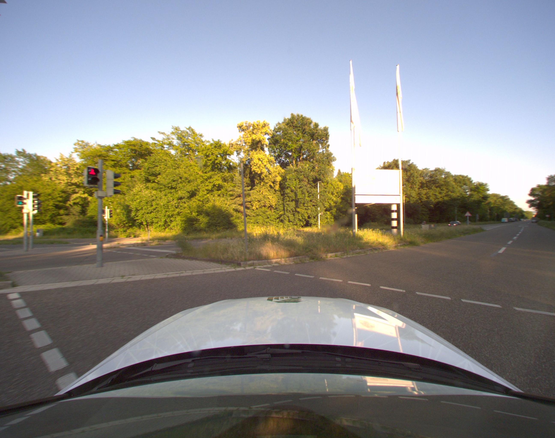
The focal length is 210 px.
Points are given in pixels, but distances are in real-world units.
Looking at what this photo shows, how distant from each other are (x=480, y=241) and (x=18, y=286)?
22.2 meters

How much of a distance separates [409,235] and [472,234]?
46.0 feet

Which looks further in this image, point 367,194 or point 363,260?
point 367,194

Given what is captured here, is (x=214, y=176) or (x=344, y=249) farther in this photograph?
(x=214, y=176)

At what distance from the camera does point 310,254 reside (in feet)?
25.8

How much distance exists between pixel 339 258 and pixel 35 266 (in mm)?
10795

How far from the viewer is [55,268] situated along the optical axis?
6810 millimetres

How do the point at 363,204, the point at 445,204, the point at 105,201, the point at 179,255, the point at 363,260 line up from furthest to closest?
the point at 445,204 → the point at 105,201 → the point at 363,204 → the point at 179,255 → the point at 363,260

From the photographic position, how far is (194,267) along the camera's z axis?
6.46 meters

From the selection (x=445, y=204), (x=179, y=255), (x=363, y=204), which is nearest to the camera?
(x=179, y=255)

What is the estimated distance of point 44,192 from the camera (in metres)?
31.6

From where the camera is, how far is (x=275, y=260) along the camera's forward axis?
7.23 m

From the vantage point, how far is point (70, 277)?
5.50 meters

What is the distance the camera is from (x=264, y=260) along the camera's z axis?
704cm

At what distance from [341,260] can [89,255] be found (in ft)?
38.7

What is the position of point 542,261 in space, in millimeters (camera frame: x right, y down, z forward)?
(9747, 1618, 7760)

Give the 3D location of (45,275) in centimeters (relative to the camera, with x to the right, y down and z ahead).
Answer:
(-665, 160, 585)

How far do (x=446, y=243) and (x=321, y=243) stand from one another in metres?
9.57

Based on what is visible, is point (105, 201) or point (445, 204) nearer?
point (105, 201)

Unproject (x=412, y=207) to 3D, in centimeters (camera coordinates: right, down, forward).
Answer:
(3881, -283, 6127)

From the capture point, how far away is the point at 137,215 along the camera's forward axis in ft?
85.1

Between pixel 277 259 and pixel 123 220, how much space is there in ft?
93.5

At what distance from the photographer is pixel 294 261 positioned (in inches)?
294
